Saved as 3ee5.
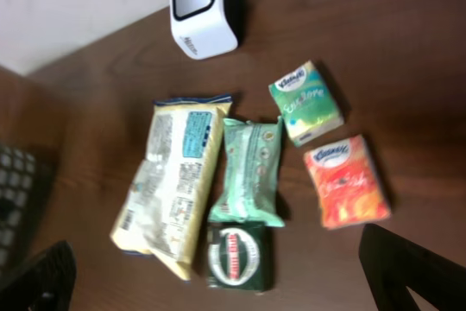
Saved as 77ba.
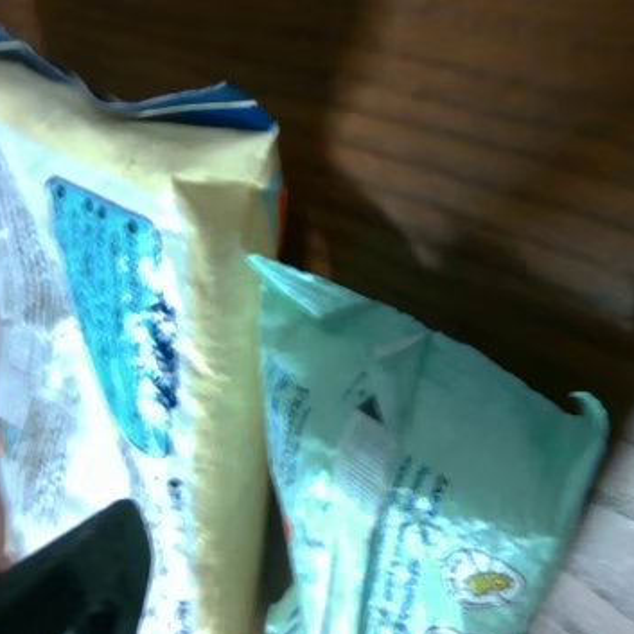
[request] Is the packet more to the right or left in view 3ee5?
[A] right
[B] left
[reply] [B] left
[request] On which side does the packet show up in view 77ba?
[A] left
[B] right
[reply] [B] right
